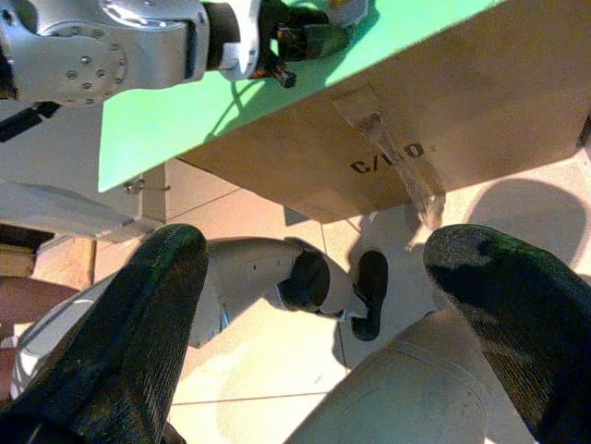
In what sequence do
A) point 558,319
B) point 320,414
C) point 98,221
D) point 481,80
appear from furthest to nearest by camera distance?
point 98,221 > point 481,80 > point 320,414 > point 558,319

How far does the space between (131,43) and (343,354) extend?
0.69m

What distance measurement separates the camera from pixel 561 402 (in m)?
0.07

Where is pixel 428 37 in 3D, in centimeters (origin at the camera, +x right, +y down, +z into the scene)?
(10.8, -14.5, 29.9)

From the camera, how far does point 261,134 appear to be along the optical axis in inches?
17.11

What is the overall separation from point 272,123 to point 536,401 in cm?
37.8

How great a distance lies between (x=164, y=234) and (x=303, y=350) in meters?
0.79

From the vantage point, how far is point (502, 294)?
7.6 cm

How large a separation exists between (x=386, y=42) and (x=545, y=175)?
498 millimetres

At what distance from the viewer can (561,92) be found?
0.42m

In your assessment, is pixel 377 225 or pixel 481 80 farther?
pixel 377 225

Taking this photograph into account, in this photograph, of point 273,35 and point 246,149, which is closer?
point 273,35

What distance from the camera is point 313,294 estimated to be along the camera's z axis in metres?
0.47

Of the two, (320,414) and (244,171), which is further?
(244,171)

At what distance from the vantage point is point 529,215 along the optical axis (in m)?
0.65

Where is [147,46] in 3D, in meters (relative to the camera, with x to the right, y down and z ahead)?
(-0.093, -0.107, 0.234)

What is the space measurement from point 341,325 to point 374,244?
18.2 cm

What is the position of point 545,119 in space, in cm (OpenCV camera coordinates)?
(32.1, -12.5, 47.5)

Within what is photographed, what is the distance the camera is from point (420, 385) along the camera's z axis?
198mm

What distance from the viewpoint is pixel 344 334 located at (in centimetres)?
77.2

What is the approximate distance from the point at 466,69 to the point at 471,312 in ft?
1.11

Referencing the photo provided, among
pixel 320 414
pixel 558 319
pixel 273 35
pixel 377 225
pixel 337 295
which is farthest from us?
pixel 377 225

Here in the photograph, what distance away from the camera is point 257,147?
46.1 centimetres
